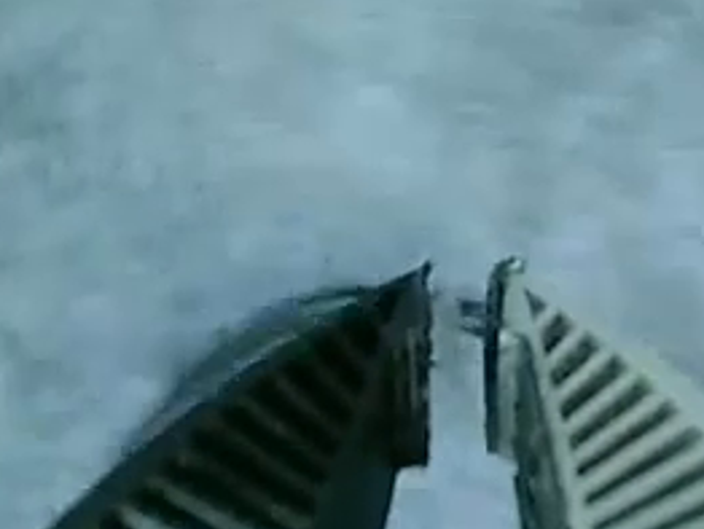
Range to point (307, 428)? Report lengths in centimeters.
11.0 centimeters
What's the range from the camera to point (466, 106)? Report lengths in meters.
0.176 meters
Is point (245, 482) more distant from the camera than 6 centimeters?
yes
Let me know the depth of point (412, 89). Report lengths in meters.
0.179 meters
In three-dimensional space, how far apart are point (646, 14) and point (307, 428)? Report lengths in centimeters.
8.2 centimeters
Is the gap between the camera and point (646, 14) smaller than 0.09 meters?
no
